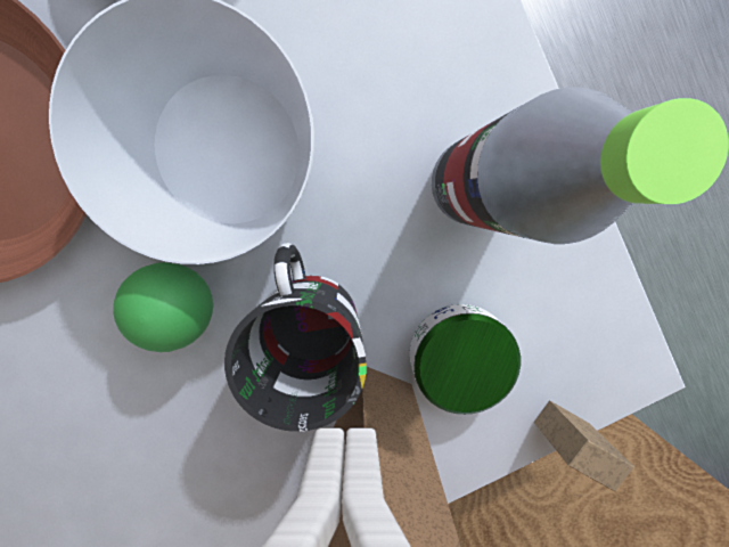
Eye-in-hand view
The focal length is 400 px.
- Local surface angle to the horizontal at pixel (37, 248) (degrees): 38
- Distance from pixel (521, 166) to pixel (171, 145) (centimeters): 26.3
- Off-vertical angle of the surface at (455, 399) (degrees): 90
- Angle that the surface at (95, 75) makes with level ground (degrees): 81
